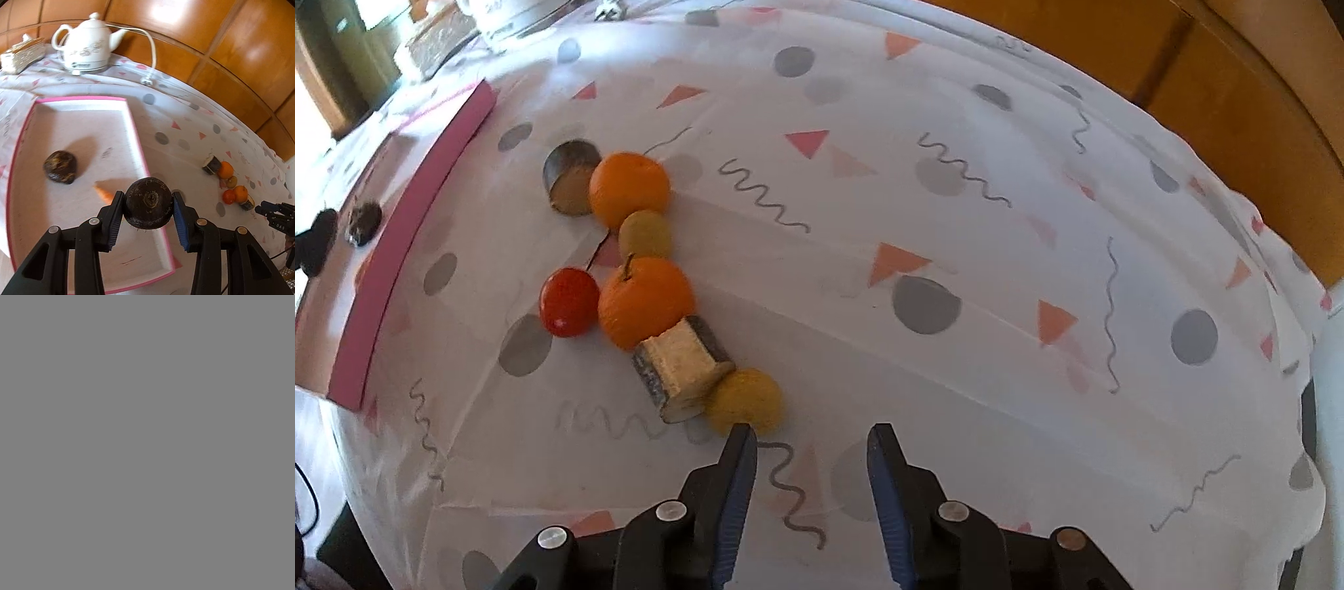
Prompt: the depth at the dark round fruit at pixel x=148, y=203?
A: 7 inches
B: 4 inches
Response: B: 4 inches

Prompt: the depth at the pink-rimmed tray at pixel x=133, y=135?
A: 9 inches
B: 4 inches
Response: A: 9 inches

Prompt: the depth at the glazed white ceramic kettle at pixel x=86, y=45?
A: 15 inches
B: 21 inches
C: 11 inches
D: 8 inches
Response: C: 11 inches

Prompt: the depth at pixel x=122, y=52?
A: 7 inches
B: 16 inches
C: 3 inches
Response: B: 16 inches

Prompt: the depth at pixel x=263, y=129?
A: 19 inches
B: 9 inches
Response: A: 19 inches

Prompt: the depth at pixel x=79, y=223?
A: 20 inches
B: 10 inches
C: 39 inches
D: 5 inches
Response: D: 5 inches

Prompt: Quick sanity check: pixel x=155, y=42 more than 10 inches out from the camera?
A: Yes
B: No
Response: A: Yes

